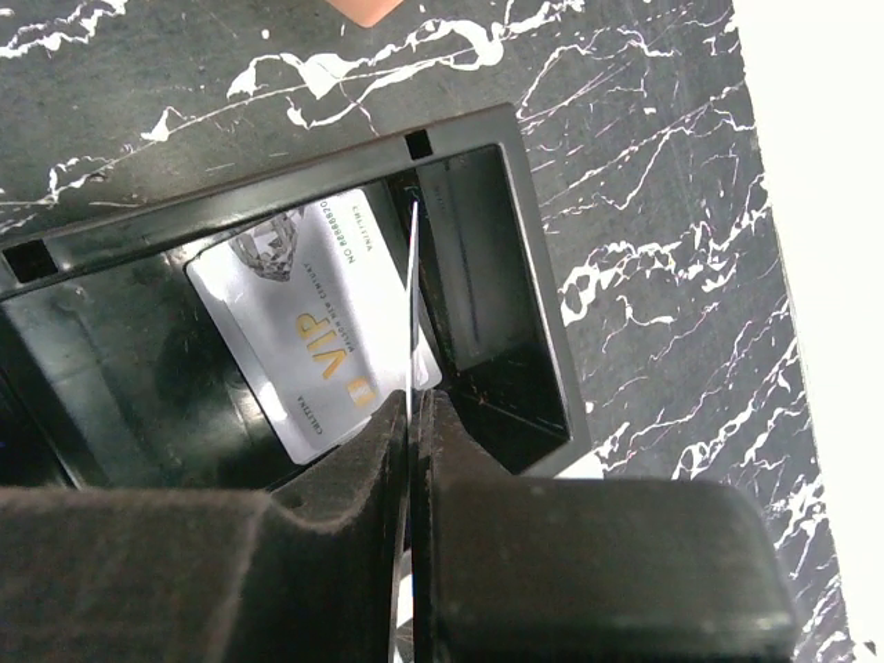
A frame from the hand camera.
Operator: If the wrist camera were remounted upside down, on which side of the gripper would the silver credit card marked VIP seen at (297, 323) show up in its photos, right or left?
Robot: Right
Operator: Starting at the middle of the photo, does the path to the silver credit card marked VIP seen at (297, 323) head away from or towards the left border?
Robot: Towards
